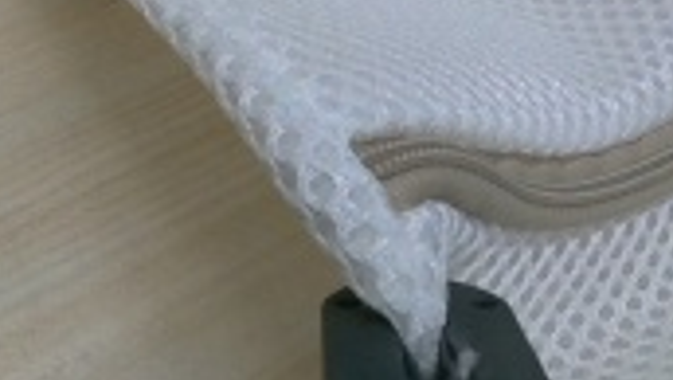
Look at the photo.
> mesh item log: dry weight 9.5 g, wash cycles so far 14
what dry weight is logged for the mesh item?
The logged dry weight is 9.5 g.
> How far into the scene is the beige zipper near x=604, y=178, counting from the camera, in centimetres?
About 14.7 centimeters.
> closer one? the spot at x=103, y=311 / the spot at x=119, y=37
The spot at x=103, y=311.
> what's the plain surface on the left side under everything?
a light wood-grain surface
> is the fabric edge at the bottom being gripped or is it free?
It's pinched between the gripper's jaws.
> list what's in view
white mesh fabric, beige zipper, dark gripper, wooden surface
